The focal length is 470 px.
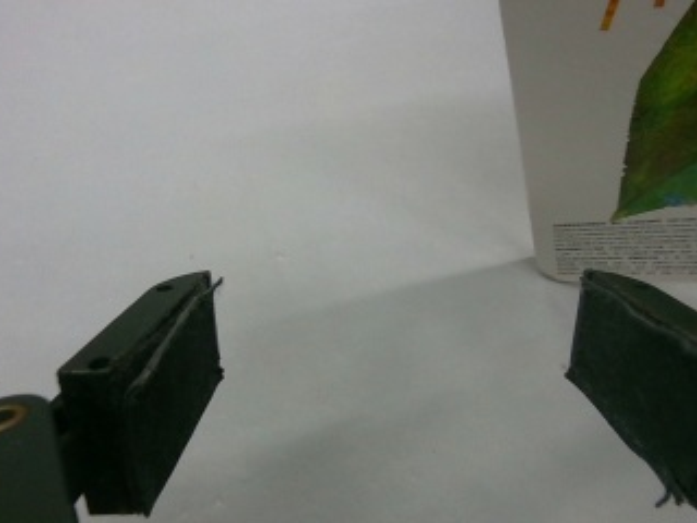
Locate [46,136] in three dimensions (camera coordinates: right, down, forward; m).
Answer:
(-0.135, -0.056, 0.214)

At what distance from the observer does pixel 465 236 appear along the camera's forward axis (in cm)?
17.9

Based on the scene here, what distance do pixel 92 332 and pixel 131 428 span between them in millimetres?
106

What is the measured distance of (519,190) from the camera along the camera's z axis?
0.196 meters

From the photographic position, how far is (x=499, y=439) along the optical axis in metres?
0.131

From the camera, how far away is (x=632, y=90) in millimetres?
101

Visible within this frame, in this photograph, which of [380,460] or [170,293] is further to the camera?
[380,460]

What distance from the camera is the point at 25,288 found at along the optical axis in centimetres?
16.1

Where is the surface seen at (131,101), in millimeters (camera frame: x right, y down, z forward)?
(-106, -78, 233)

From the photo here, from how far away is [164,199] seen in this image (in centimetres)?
18.9

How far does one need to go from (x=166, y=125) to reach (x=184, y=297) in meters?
0.165

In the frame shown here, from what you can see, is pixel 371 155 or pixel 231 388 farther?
pixel 371 155

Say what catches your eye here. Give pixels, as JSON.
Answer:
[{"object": "book", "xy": [685, 142]}]

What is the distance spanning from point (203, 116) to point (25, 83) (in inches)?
3.87

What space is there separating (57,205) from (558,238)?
0.185m

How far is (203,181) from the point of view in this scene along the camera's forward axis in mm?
196

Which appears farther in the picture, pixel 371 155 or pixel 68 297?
pixel 371 155

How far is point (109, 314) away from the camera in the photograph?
0.156 meters
